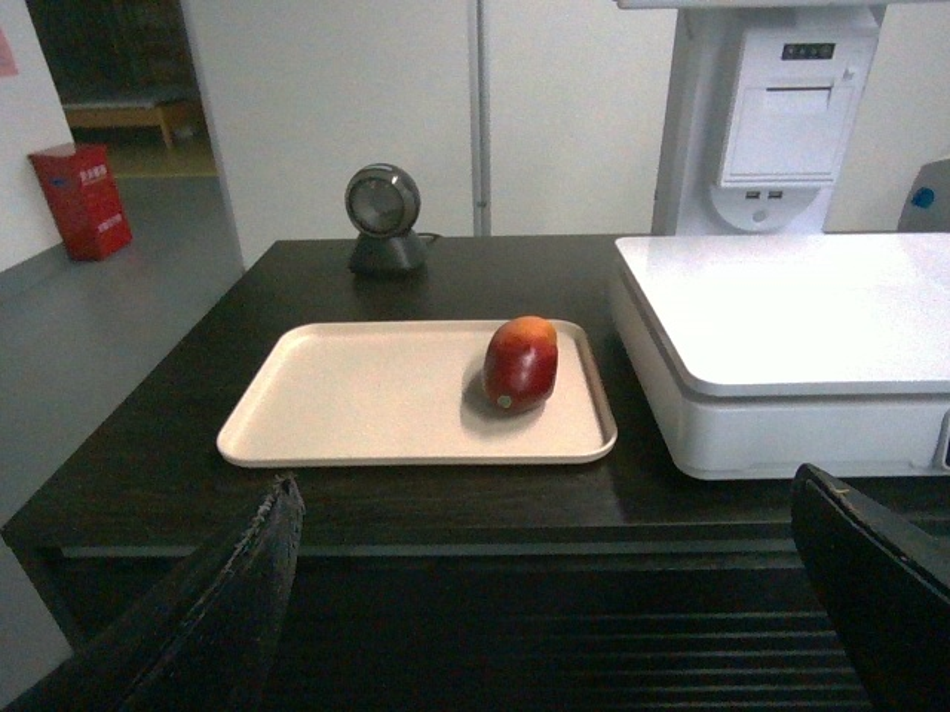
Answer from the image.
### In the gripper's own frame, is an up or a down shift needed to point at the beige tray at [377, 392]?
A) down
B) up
A

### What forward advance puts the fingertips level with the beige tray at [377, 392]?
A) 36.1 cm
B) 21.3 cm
A

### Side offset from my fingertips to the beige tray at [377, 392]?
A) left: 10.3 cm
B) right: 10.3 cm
A

